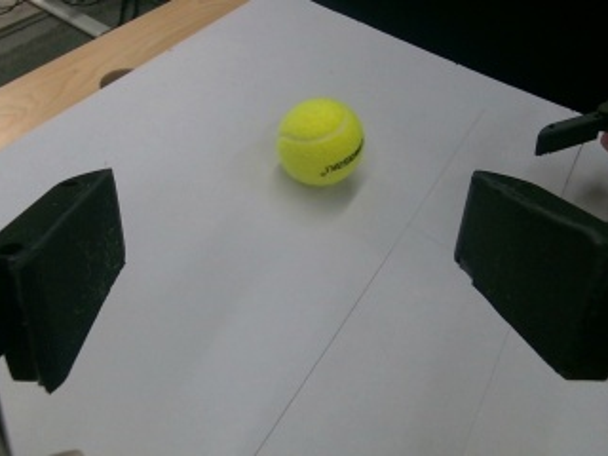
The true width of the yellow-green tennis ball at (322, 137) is 2.4 in.
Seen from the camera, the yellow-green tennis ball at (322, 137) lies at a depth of 11.3 in.
